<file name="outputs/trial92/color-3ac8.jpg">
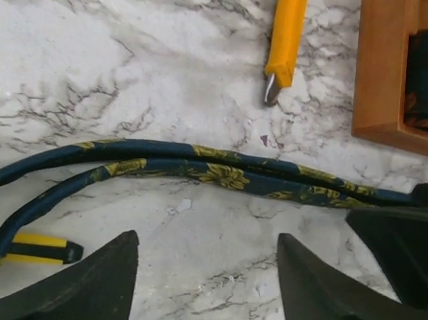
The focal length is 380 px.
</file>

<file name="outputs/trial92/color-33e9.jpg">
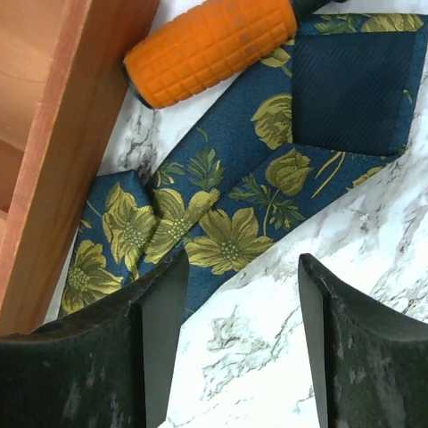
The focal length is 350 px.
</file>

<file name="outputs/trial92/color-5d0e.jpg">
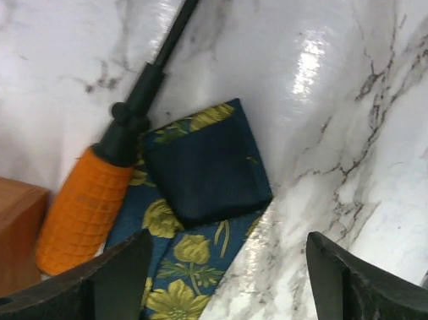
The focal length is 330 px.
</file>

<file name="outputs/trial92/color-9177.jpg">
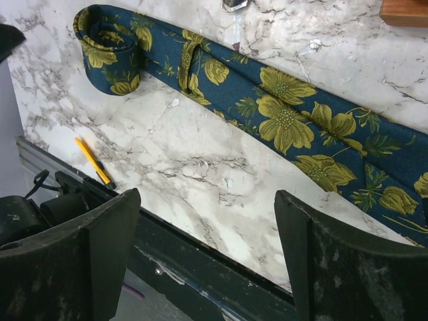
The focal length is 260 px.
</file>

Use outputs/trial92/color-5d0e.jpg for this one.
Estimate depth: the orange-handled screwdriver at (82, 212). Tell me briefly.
It's about 5.5 inches away.

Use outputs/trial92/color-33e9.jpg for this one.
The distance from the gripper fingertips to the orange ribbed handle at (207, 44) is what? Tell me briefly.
Roughly 3.3 inches.

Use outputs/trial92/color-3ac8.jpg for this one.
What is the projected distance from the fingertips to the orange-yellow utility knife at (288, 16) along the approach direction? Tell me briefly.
8.2 inches along the approach axis.

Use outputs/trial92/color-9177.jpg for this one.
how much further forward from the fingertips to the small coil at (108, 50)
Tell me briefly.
Around 5.5 inches to go.

